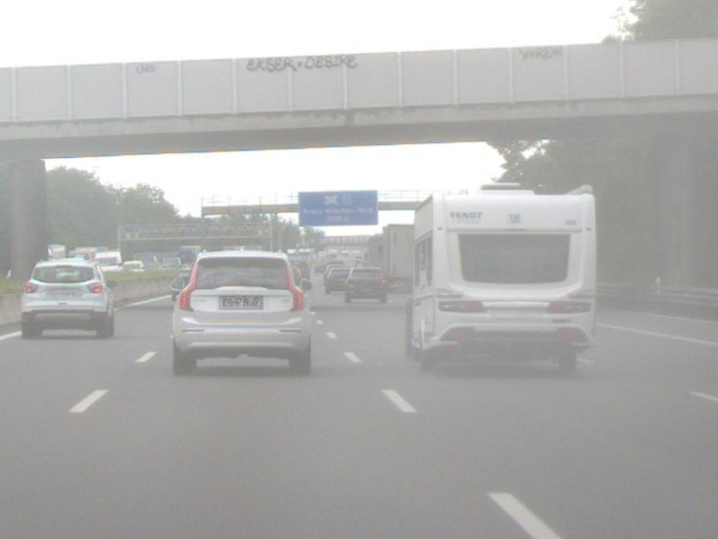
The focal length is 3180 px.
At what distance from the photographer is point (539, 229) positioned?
42831 mm

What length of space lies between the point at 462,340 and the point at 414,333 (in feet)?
2.30

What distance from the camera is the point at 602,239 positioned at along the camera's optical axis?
42.9 m

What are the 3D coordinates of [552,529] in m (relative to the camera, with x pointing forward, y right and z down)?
(18.18, 1.10, 1.47)

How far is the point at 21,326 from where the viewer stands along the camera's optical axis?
66.8 m

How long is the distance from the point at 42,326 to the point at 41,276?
4424mm

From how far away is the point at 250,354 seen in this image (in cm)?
4268

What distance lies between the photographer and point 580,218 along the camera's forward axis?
42806 mm

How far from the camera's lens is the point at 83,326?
65.3 metres

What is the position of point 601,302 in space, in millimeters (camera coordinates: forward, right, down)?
(42598, 3239, 441)

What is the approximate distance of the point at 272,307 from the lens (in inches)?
1677

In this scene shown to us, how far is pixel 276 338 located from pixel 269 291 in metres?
0.64

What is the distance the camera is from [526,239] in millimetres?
48061

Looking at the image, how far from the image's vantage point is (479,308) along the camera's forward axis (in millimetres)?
42563

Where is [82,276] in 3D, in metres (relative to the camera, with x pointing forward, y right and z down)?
(65.33, -5.69, 0.14)
